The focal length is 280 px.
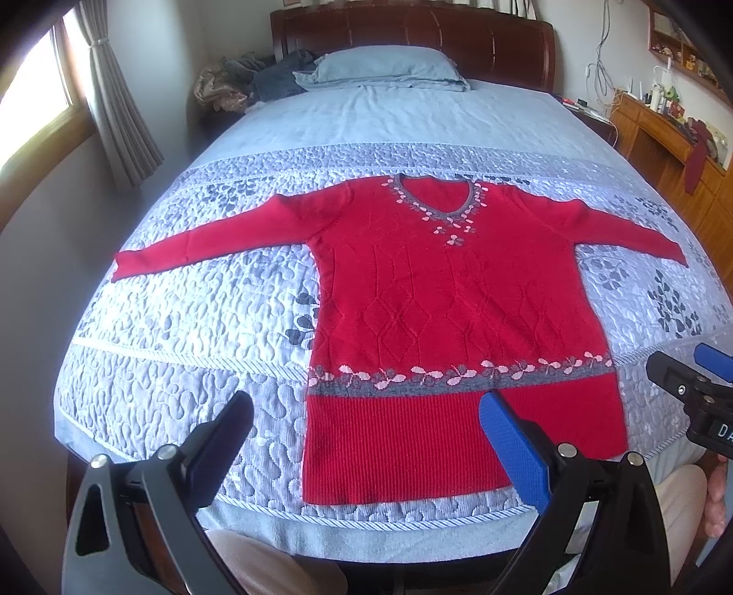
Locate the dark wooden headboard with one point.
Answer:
(412, 28)

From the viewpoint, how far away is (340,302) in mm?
414

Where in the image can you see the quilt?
(183, 321)

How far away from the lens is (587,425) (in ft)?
0.864

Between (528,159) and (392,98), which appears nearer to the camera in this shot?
(528,159)

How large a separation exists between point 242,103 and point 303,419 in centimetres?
155.8

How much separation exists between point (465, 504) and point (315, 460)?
17.8 cm

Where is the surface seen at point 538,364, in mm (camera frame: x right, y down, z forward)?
(237, 74, 330)

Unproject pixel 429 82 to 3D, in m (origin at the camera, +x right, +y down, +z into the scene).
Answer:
(0.281, -0.995, 0.900)

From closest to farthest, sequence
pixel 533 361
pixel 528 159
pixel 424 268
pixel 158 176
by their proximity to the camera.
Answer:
1. pixel 533 361
2. pixel 424 268
3. pixel 528 159
4. pixel 158 176

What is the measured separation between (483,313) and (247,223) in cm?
45.6

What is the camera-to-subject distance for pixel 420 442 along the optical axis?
29.2cm

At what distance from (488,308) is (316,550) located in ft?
1.311

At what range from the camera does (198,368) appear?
36.1cm

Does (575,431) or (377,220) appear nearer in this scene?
(575,431)

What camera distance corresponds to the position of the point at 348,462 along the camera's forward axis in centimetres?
28.2

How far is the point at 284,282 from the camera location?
1.465ft

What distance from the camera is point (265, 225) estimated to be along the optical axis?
0.502 meters

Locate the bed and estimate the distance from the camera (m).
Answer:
(399, 536), 0.239 m

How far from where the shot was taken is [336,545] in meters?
0.235
